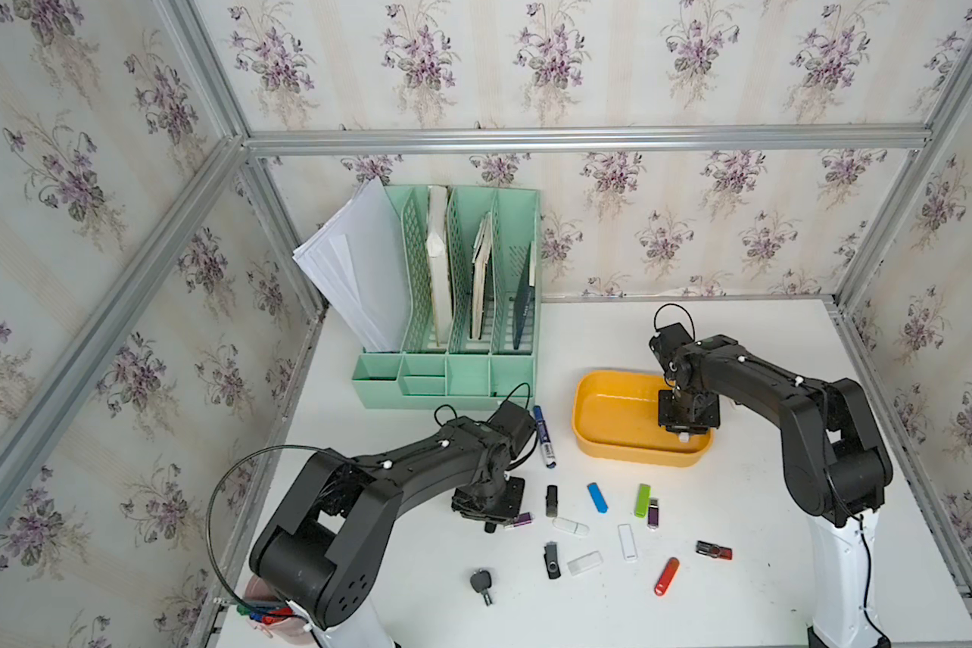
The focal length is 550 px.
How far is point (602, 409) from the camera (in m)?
1.049
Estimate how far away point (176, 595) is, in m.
0.816
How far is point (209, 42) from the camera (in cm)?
84.0
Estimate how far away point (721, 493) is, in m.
0.943
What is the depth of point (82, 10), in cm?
66.0
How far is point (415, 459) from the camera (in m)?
0.566
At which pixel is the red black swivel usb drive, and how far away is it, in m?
(701, 547), 0.876 m
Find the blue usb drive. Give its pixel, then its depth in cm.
(593, 488), 94.6 cm
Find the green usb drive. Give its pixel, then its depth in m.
(644, 492), 0.933 m
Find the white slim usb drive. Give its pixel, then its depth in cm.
(630, 550), 87.3 cm
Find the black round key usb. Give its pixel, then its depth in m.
(480, 581), 0.819 m
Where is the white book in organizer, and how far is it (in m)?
(440, 269), 0.980 m
